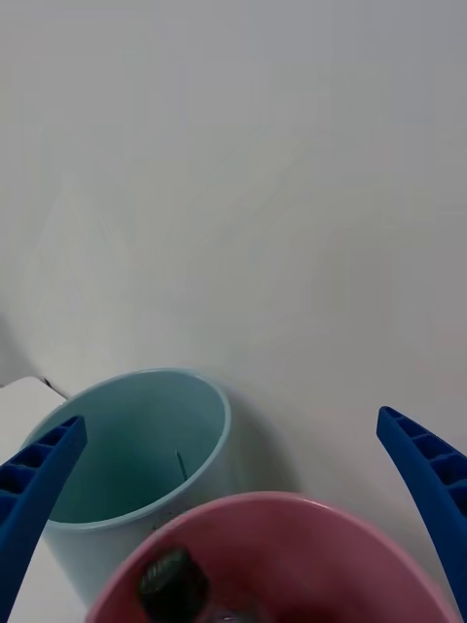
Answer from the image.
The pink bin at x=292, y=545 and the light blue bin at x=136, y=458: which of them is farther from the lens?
light blue bin

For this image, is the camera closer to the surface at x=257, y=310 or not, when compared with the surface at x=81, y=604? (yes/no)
yes

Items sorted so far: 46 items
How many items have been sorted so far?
A total of 46 items have been sorted so far.

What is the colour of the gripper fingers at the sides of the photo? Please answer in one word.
Blue

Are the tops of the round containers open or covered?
The tops of the containers are open.

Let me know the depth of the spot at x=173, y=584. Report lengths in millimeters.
201

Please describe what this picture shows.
The picture shows a light blue-green bin and a pink bin with a dark object inside it, standing near a pale wall, with two blue gripper fingers visible at the sides.

